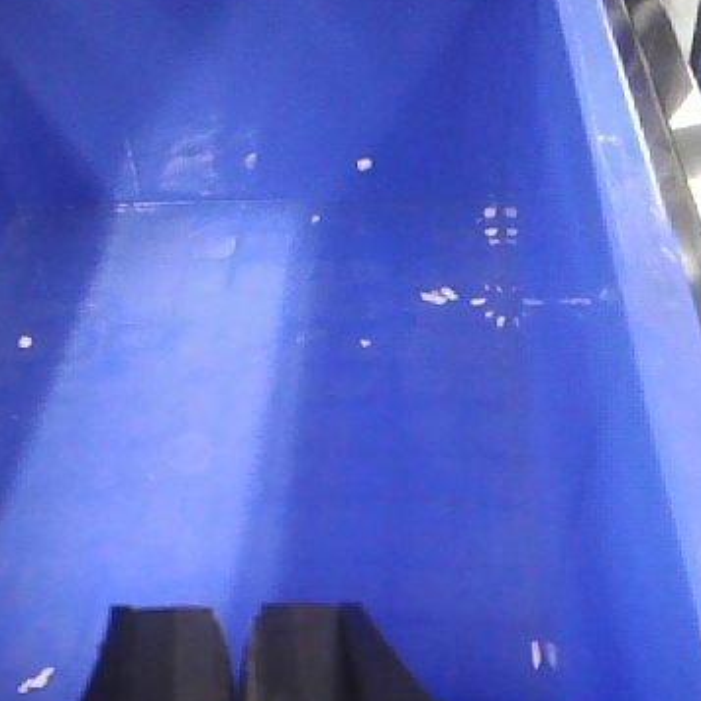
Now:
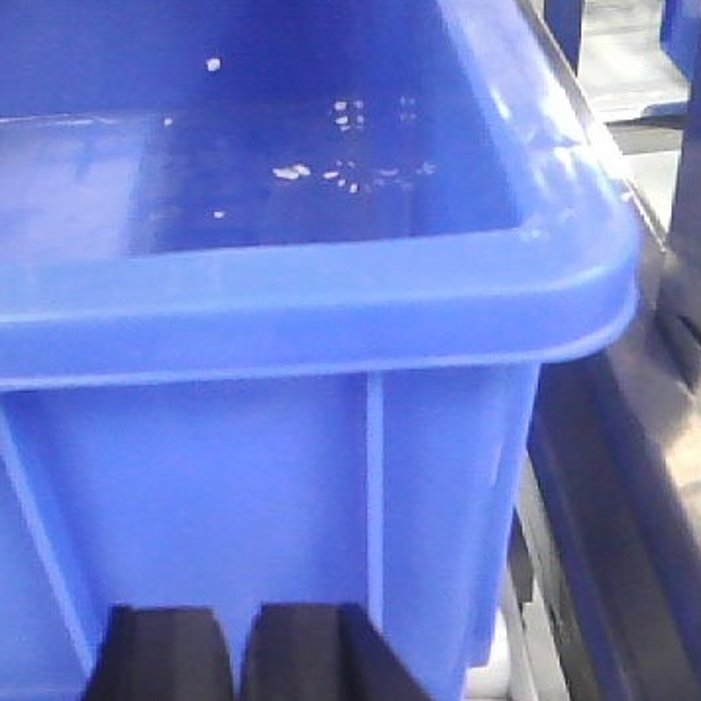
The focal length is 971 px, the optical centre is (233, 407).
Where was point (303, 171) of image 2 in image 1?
[450, 296]
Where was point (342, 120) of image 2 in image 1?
[491, 232]
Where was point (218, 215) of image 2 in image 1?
[365, 343]
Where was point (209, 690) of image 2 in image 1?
on the gripper
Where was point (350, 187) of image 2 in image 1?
[497, 320]
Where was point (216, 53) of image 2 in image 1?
[369, 154]
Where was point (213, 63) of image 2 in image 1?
[363, 163]
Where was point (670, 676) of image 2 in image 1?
out of view
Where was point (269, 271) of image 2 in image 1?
out of view
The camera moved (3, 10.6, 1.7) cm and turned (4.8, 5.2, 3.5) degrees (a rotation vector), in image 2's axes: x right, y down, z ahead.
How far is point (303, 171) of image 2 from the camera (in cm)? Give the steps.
Match in image 1: (450, 296)
Lens distortion: small
Corrected for the turn = (450, 296) rotated by (-4.8, -5.2, -3.5) degrees = (353, 369)
Parallax in y = 369 - 171 = 198 px
Pixels from centre = 369 - 407 = -38 px
Depth = (focal length × move down - pixels from centre × move ahead) / parallax = (971 × 10.6 - (-38) × 1.7) / 198 = (10292.6 - (-64.6)) / 198 = 10357.2 / 198 = 52.3 cm
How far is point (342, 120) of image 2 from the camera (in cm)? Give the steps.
Match in image 1: (491, 232)
Lens distortion: small
Corrected for the turn = (491, 232) rotated by (-4.8, -5.2, -3.5) degrees = (388, 305)
Parallax in y = 305 - 120 = 185 px
Pixels from centre = 305 - 407 = -102 px
Depth = (focal length × move down - pixels from centre × move ahead) / parallax = (971 × 10.6 - (-102) × 1.7) / 185 = (10292.6 - (-173.4)) / 185 = 10466 / 185 = 56.6 cm
